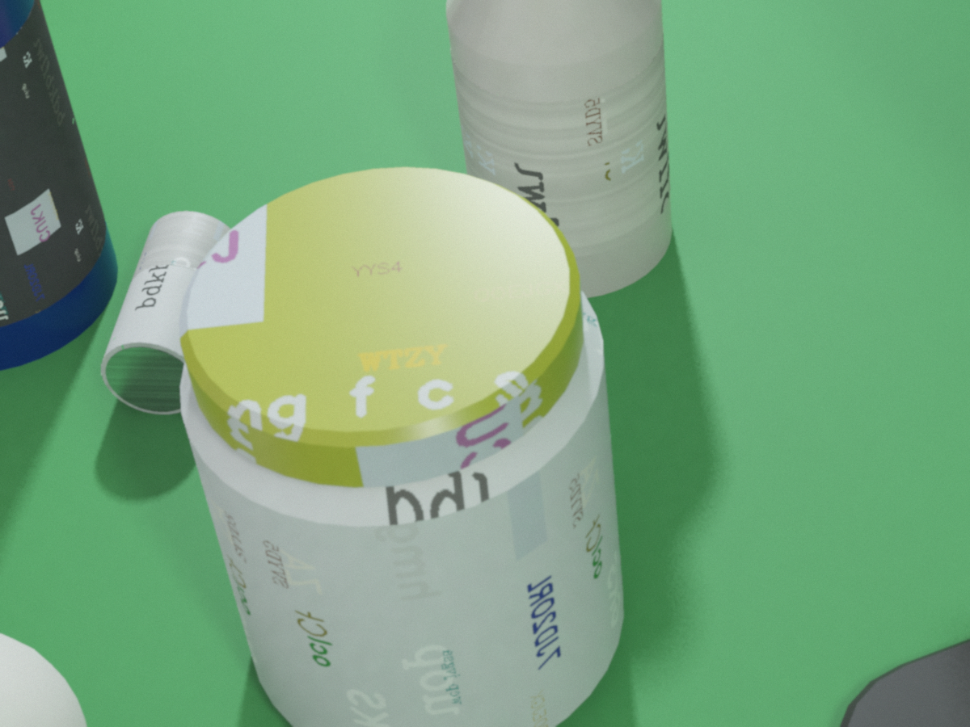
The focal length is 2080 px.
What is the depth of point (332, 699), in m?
0.43
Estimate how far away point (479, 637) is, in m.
0.41
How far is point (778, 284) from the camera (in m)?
0.55
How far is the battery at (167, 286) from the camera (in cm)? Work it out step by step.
Actual size ~ 5.5 cm
Opposite edges: (135, 408), (188, 211)
Size in the image = sqrt((188 - 135)**2 + (408 - 211)**2) = 204 px
Distance from the camera = focal length * actual size / size in the image = 2080 * 5.5 / 204 = 56.1 cm
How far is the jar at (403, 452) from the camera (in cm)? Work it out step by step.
Actual size ~ 8.2 cm
Opposite edges: (197, 469), (609, 436)
Size in the image = sqrt((609 - 197)**2 + (469 - 436)**2) = 413 px
Distance from the camera = focal length * actual size / size in the image = 2080 * 8.2 / 413 = 41.3 cm
